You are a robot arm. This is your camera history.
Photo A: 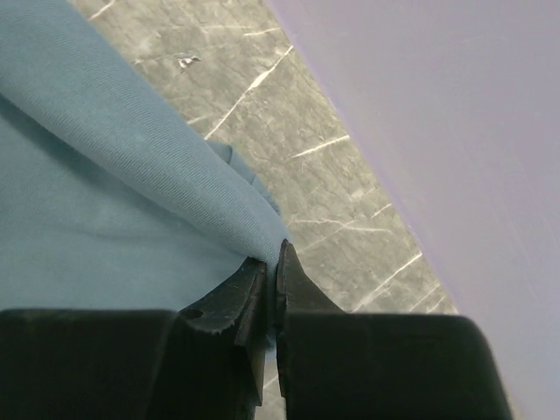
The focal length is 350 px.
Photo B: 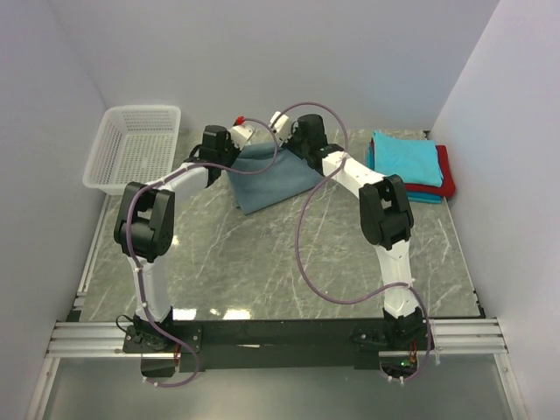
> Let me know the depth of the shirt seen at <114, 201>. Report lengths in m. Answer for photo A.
0.182 meters
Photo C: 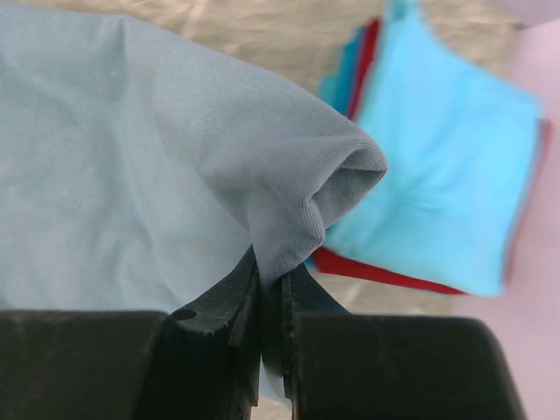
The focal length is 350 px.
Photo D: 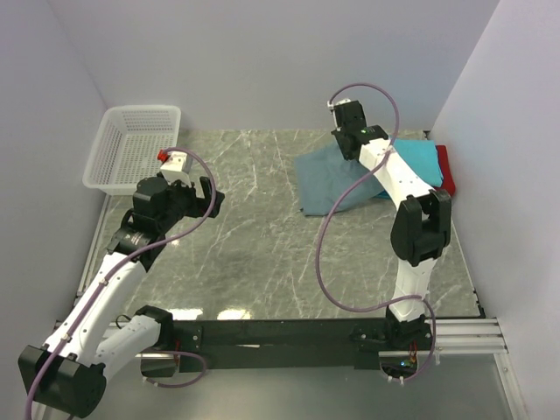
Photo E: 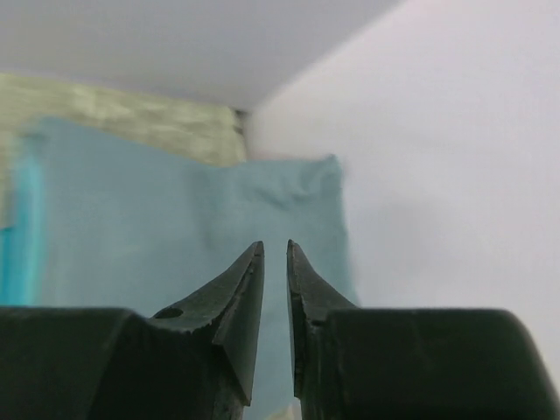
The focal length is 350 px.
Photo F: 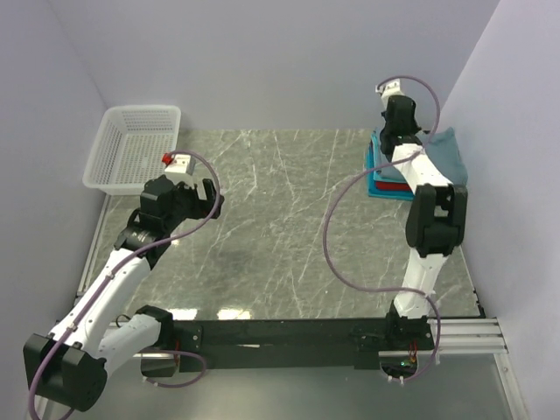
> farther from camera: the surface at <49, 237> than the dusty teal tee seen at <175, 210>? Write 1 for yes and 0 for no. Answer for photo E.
0
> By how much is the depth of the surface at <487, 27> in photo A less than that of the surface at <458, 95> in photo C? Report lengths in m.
0.126 meters
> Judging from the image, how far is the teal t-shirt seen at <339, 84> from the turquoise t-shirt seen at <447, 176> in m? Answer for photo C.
0.126 meters
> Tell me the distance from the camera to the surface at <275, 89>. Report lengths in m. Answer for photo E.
0.416 meters
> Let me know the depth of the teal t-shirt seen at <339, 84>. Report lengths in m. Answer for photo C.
0.302 meters
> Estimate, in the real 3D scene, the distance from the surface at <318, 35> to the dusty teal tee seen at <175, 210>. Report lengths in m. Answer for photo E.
0.212 meters
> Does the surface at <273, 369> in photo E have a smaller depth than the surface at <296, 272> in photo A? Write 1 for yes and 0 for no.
0
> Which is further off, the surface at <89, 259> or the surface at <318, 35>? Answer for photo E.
the surface at <318, 35>
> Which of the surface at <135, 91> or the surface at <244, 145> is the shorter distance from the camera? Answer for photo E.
the surface at <135, 91>
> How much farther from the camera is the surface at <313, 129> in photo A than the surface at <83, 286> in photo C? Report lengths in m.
0.051 meters
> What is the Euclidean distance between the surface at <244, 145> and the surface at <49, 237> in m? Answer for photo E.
0.267 meters
